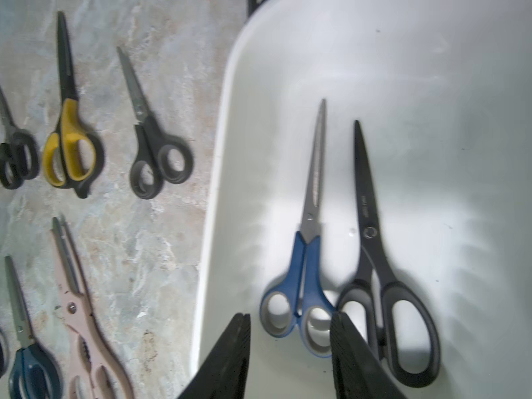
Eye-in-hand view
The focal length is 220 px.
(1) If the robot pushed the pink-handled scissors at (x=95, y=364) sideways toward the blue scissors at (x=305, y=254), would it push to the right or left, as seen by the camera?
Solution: right
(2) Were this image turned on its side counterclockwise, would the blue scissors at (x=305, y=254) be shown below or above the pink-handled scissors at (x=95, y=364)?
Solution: above
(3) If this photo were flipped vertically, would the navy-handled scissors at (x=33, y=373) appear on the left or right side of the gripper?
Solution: left
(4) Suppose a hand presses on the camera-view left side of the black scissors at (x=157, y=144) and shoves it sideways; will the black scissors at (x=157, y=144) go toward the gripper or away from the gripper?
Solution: toward the gripper
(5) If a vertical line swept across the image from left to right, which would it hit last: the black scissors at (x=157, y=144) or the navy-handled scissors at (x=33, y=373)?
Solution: the black scissors
